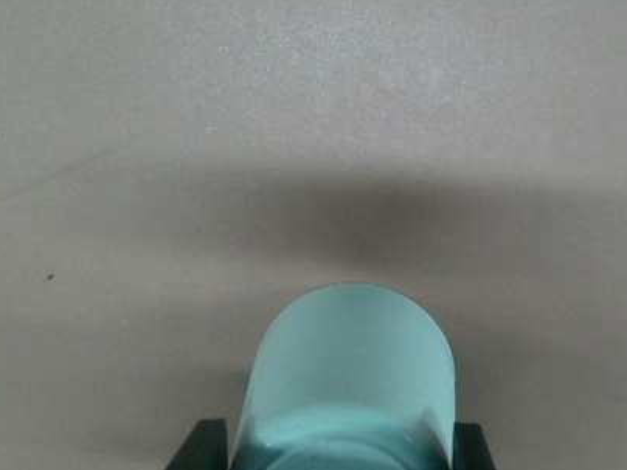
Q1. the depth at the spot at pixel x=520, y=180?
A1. 8.0 inches

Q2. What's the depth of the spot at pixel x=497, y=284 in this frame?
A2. 8.3 inches

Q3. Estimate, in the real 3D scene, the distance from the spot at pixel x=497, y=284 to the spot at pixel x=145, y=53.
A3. 5.8 inches

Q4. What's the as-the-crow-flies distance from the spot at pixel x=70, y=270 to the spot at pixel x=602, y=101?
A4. 7.8 inches

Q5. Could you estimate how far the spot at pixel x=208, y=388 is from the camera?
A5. 9.0 inches

